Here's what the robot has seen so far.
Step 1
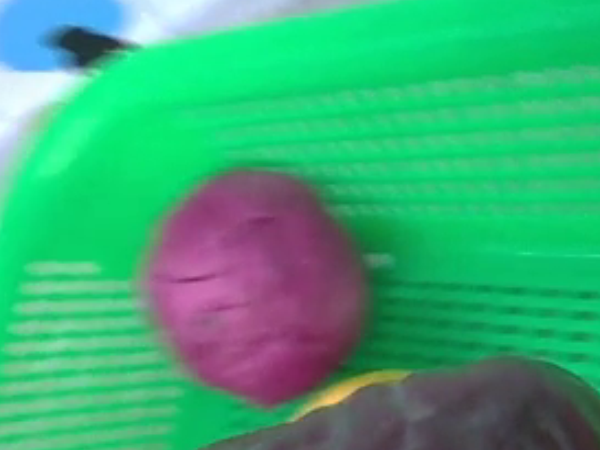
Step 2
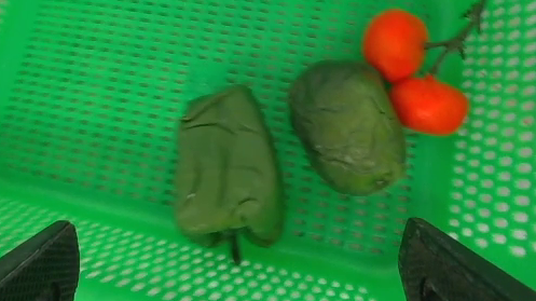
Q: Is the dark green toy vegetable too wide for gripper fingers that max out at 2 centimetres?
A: yes
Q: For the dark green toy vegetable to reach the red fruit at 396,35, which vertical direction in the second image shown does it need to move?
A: up
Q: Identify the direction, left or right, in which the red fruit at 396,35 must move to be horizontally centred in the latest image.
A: left
